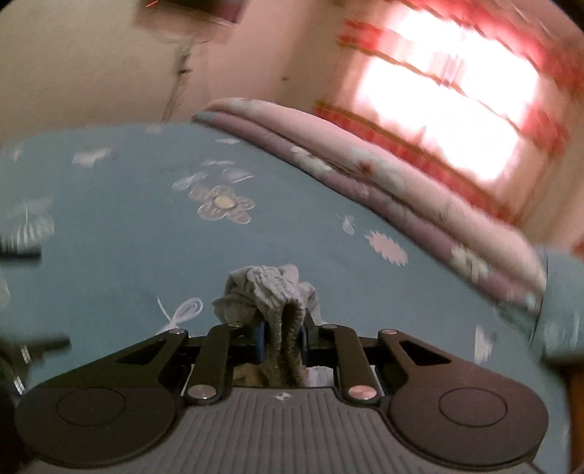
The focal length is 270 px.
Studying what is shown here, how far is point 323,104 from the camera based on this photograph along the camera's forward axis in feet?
7.536

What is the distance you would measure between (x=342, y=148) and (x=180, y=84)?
4.162ft

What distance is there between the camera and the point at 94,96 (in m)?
1.064

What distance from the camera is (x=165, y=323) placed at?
34.6 cm

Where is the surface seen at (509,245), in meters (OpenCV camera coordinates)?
(0.790, -0.020, 0.720)

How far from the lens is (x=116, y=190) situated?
0.546 m

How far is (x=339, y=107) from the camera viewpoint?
7.307ft

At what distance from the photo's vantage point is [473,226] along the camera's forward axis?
2.527ft

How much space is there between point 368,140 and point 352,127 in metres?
0.197

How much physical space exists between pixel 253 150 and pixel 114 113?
0.980m

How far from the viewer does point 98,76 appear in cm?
100.6

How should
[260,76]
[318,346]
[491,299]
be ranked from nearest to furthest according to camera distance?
[318,346] < [491,299] < [260,76]

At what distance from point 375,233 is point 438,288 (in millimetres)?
260

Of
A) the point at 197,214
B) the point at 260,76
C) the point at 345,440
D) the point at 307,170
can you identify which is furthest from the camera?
the point at 260,76

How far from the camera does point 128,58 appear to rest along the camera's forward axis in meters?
1.075

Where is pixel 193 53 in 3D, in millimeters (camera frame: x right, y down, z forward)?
(-607, -1313, 1378)

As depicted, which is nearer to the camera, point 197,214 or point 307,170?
point 197,214

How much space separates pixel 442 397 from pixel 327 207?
82.1 centimetres

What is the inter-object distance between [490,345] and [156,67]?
6.740 feet

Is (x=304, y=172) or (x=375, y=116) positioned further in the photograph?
(x=375, y=116)

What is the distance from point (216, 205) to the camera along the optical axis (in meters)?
0.637

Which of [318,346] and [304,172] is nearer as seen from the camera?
[318,346]

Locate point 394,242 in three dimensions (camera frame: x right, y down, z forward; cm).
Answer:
(34.5, -2.8, 81.2)
